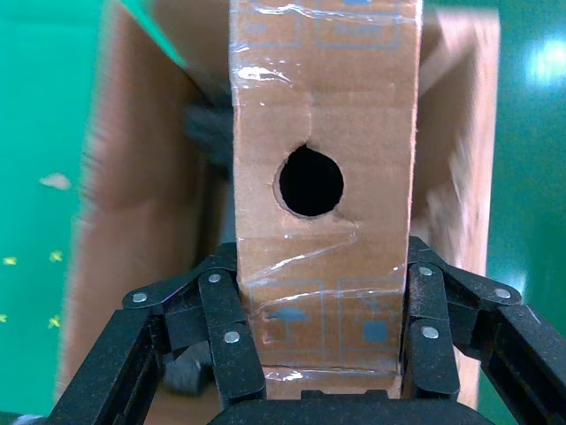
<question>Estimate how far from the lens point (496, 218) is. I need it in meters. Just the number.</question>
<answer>0.488</answer>
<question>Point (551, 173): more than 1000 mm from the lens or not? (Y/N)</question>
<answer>N.</answer>
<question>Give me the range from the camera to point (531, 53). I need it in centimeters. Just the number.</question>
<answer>47.7</answer>
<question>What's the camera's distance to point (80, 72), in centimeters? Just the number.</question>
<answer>50.4</answer>
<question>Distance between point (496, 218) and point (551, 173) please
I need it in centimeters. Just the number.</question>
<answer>9.1</answer>
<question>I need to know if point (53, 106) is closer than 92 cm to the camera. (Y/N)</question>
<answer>Y.</answer>
